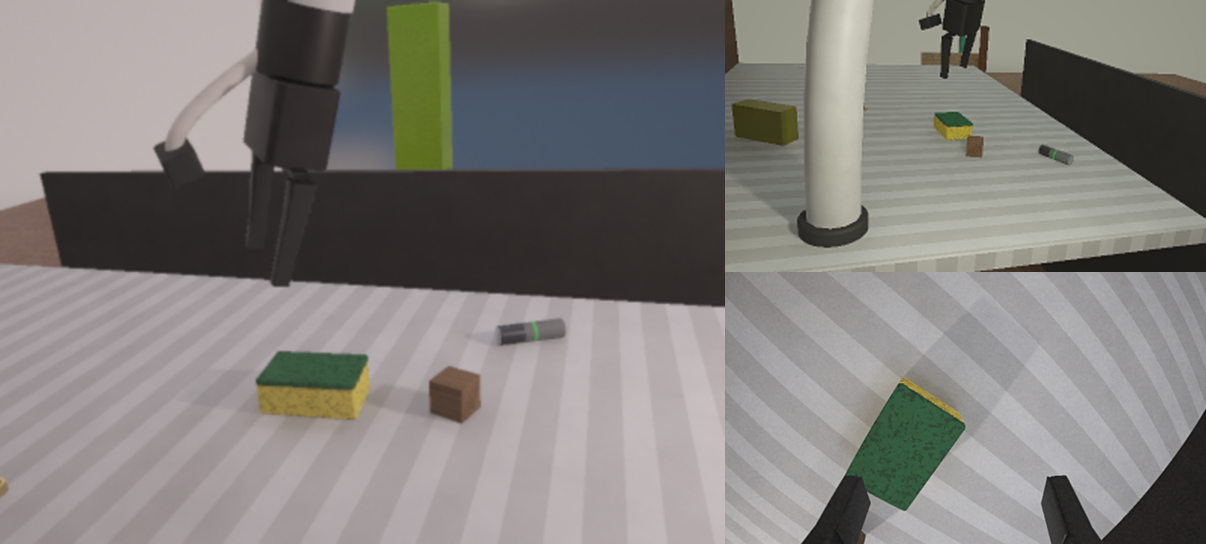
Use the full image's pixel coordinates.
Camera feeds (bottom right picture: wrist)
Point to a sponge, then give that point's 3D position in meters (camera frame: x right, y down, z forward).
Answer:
(905,445), at (-0.044, 0.027, 0.191)

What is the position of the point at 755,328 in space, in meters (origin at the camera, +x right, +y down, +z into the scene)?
(-0.190, -0.074, 0.181)

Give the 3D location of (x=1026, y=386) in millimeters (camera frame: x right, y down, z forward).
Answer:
(53, -19, 231)

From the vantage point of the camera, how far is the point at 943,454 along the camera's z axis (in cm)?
19.7

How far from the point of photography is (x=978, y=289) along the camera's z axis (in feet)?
0.670

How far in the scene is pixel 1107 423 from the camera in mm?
254

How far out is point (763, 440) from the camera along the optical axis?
0.677 feet

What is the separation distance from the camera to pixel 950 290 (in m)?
0.201

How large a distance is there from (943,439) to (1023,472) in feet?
0.334

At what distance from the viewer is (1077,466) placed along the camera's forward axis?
10.28 inches

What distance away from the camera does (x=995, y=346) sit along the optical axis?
21.8 centimetres

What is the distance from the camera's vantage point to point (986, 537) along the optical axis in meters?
0.268

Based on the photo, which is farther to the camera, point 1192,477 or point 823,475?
point 1192,477

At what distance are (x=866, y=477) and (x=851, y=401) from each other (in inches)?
2.56

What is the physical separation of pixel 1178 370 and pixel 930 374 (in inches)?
11.66

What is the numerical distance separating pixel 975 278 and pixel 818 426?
18.6 cm
